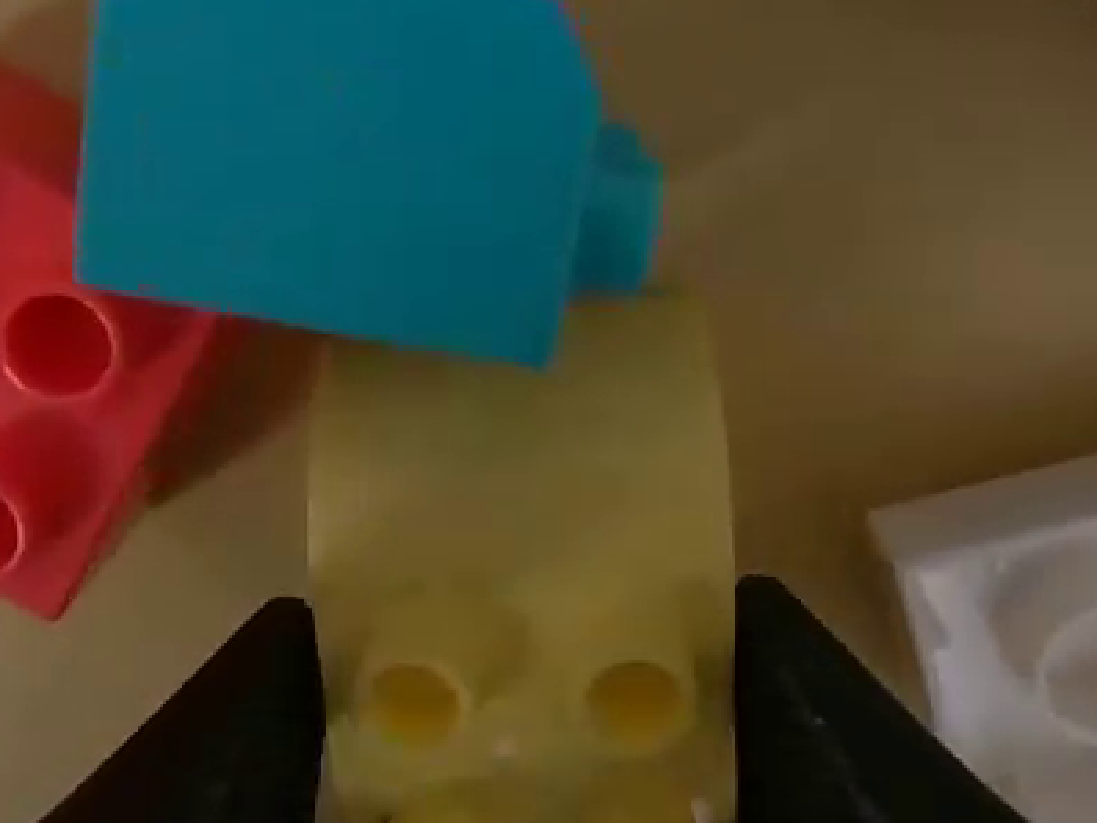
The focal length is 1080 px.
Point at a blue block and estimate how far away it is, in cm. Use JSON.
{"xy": [346, 136], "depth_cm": 6.4}
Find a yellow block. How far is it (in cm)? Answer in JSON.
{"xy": [520, 528], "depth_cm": 7.6}
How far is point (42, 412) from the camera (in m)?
0.080
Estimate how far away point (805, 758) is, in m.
0.070
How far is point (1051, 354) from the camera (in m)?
0.097
